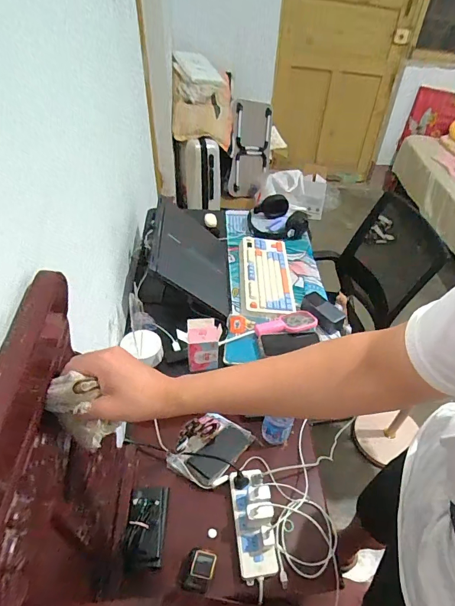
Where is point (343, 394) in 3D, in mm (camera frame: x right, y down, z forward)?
(127, 102, 380)

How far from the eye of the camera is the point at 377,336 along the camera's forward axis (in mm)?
369

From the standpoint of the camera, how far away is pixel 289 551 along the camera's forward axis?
68.8 cm

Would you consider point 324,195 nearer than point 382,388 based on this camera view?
No

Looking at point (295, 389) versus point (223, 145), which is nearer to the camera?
point (295, 389)

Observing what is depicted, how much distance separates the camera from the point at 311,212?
2.710 m

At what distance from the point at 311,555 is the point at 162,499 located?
0.332 metres

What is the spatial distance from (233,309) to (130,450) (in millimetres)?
444

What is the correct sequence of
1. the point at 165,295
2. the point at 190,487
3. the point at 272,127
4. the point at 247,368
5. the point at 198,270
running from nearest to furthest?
the point at 247,368 → the point at 190,487 → the point at 165,295 → the point at 198,270 → the point at 272,127

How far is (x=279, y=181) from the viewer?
2.312 meters

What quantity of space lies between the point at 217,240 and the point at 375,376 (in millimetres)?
919

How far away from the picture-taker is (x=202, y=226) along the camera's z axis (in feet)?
4.007

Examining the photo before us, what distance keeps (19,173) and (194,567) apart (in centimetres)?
142.8

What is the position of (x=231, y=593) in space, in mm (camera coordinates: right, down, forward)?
(6, 561, 639)

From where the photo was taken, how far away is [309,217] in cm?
269.5

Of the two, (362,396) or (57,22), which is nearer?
(362,396)

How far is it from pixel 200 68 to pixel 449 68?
4.674ft

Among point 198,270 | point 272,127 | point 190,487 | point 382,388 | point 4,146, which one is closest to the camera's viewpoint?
point 382,388

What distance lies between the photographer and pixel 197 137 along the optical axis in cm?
220.7

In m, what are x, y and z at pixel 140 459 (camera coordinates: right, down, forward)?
(-0.194, 0.362, 0.821)

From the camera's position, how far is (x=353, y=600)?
0.701 m

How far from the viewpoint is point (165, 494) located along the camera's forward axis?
30.00 inches

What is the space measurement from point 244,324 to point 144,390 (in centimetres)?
58.1
